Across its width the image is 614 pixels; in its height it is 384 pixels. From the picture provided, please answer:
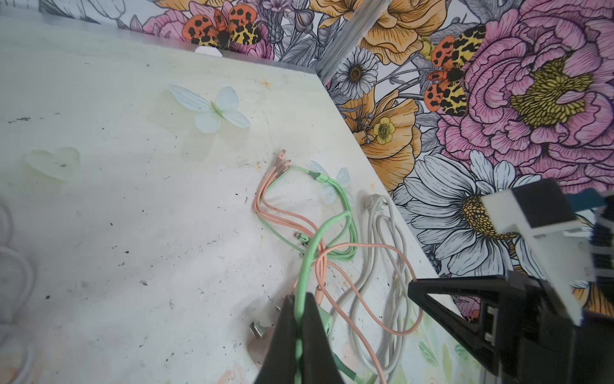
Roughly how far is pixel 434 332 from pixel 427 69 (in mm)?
501

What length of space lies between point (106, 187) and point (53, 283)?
0.271 ft

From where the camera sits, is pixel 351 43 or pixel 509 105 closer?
pixel 509 105

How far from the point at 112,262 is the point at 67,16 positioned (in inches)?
12.54

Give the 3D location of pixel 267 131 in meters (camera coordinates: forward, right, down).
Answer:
(0.378, -0.057, -0.089)

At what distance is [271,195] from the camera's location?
32.0cm

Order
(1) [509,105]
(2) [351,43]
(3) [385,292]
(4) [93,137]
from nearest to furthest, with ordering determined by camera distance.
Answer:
(4) [93,137], (3) [385,292], (1) [509,105], (2) [351,43]

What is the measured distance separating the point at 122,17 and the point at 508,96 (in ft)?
2.160

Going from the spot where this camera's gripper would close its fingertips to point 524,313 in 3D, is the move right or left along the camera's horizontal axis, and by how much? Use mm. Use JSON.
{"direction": "right", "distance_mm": 162}

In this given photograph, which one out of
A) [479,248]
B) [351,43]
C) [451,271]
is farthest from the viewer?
[351,43]

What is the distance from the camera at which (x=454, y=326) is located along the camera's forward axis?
19.3cm

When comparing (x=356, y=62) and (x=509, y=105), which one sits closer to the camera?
(x=509, y=105)

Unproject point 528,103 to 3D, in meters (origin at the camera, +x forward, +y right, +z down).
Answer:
(0.387, 0.411, -0.139)

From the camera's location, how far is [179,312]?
19.9 centimetres

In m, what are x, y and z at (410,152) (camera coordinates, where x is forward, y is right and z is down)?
(0.541, 0.277, -0.078)

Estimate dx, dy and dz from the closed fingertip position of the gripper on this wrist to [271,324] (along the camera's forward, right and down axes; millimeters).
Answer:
(145, -32, 95)

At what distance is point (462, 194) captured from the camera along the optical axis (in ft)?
1.584

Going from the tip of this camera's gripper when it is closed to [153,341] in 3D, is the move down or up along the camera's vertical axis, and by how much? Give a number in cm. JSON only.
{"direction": "down", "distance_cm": 7.2}

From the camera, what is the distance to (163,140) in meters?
0.265

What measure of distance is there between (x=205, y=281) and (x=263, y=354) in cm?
9.2

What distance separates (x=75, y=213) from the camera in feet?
0.621

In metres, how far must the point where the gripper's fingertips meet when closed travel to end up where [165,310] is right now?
0.166

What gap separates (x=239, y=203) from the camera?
0.932 ft

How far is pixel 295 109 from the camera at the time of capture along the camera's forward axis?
0.456m

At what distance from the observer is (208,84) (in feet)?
1.144

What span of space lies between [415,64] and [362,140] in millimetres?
207

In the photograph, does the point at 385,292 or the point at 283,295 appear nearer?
the point at 283,295
